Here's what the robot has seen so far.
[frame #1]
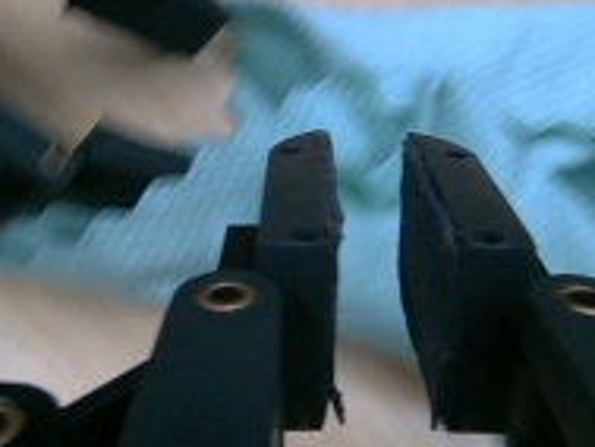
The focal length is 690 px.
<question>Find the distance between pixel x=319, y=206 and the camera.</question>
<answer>About 8.2 cm</answer>
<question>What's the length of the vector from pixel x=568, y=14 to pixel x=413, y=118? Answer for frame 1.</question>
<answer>About 4.7 cm</answer>
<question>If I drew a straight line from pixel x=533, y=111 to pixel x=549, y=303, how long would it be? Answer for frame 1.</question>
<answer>About 10.8 cm</answer>
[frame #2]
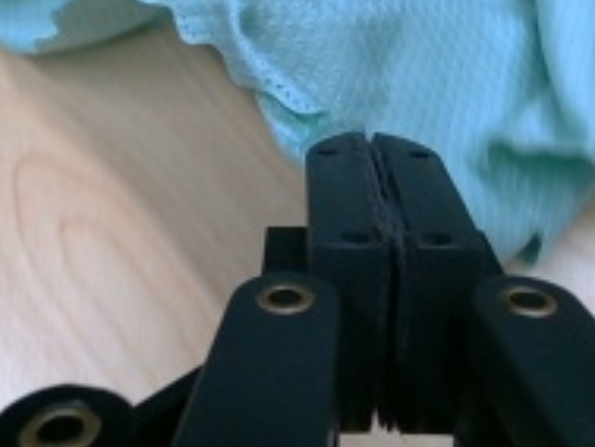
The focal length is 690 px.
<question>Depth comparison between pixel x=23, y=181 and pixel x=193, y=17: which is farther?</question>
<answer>Pixel x=23, y=181</answer>
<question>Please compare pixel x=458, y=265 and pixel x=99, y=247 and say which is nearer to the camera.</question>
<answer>Pixel x=458, y=265</answer>
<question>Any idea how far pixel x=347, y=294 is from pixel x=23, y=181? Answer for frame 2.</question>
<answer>About 11.7 cm</answer>
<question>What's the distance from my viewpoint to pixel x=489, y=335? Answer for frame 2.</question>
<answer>About 6.8 cm</answer>
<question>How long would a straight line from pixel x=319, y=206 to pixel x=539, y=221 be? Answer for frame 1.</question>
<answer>About 9.4 cm</answer>
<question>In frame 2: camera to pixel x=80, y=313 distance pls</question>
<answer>About 15.4 cm</answer>
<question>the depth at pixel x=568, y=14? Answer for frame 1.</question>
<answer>About 16.7 cm</answer>
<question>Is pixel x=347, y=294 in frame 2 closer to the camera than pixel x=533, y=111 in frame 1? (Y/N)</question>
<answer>Y</answer>
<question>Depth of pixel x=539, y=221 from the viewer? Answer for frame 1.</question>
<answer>About 16.0 cm</answer>
